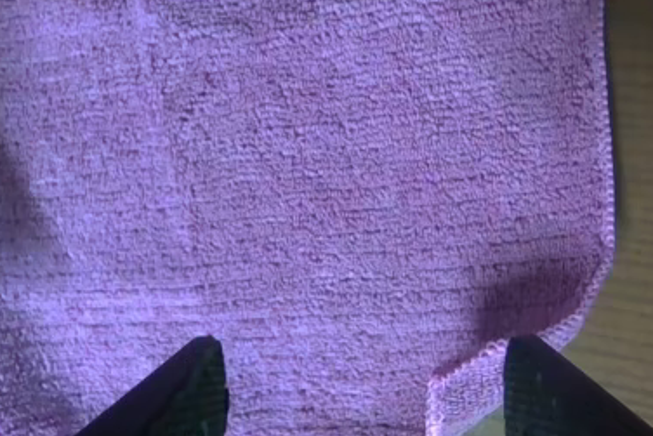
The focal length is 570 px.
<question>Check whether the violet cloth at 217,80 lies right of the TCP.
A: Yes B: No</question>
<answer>B</answer>
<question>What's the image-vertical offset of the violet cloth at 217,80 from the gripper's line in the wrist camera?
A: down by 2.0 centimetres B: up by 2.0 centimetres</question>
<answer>B</answer>
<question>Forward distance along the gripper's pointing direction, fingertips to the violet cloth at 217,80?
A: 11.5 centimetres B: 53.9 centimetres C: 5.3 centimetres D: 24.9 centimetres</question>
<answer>A</answer>
